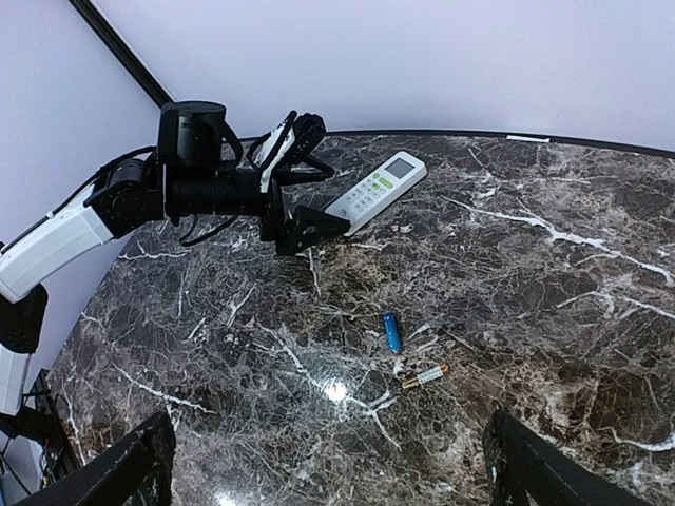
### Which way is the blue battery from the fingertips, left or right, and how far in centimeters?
Right by 6.0cm

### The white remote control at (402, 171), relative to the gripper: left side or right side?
Right

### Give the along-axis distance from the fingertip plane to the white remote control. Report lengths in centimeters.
38.8cm

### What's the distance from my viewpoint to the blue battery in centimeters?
34.6cm

